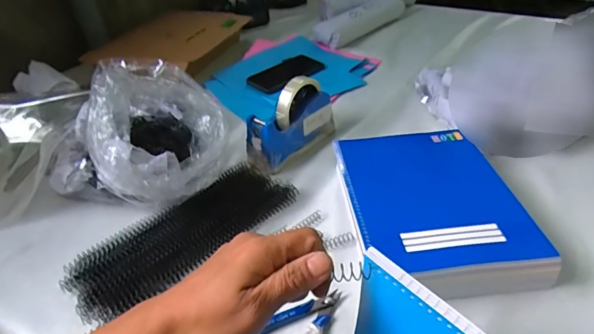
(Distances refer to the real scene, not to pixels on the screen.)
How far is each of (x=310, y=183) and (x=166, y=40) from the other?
1.736ft

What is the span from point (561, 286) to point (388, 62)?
1.986ft

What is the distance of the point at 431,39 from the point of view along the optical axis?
39.72 inches

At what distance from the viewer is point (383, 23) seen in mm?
1065

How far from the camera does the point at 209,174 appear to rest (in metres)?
0.557

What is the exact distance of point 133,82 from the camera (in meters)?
0.547

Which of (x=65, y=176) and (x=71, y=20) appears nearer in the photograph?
(x=65, y=176)

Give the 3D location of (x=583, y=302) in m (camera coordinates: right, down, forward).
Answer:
(0.302, 0.143, 0.427)

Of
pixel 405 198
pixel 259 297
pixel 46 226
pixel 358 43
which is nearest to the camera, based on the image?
pixel 259 297

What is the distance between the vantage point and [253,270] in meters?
0.244

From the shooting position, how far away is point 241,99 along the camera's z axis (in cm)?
80.6

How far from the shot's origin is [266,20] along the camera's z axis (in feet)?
3.794

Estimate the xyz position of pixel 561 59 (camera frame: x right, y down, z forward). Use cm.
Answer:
(52.2, -21.1, 80.0)

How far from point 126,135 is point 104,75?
0.078 metres

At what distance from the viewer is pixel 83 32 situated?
105.9 cm

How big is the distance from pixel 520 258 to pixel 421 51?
2.115ft

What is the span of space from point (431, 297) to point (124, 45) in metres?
0.846

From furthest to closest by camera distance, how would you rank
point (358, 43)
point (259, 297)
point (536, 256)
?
point (358, 43), point (536, 256), point (259, 297)

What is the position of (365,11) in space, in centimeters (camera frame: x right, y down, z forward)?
(17.4, -39.6, 103.0)

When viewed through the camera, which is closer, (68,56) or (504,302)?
(504,302)

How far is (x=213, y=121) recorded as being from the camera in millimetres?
575

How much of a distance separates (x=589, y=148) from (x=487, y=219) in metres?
0.311

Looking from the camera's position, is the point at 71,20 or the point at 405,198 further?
the point at 71,20
